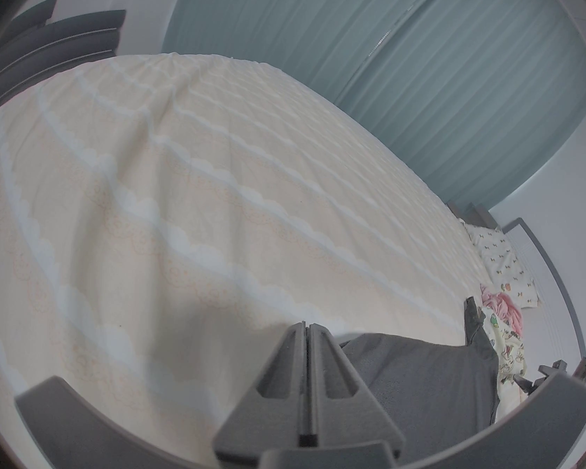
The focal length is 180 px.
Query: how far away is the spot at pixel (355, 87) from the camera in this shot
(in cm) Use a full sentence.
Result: From the viewpoint of this photo, the spot at pixel (355, 87) is 98.5 cm away.
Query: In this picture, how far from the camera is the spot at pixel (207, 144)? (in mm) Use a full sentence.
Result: The camera sees the spot at pixel (207, 144) at a depth of 186 mm.
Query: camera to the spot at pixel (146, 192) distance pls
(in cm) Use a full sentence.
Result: Looking through the camera, the spot at pixel (146, 192) is about 11.7 cm away.
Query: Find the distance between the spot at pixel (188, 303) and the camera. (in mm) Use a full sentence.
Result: The camera is separated from the spot at pixel (188, 303) by 98 mm.
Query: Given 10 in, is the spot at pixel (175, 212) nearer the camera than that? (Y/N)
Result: Y
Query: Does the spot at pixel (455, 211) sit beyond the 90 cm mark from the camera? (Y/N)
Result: Y
